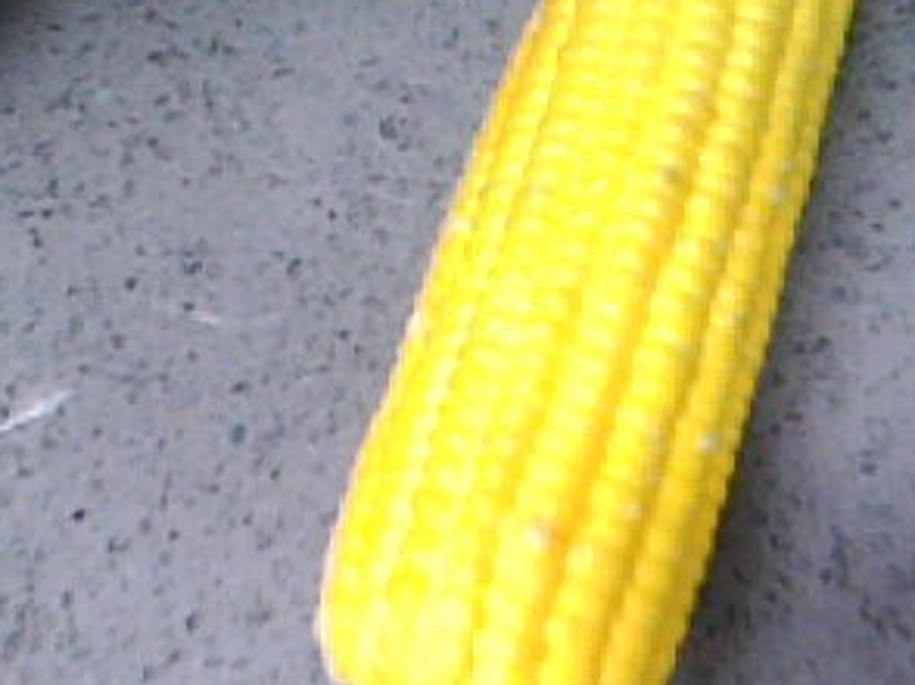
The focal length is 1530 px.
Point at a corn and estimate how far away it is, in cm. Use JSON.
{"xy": [608, 309], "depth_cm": 20.0}
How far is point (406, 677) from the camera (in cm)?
19.5
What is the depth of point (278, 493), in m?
0.245
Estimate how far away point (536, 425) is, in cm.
19.6
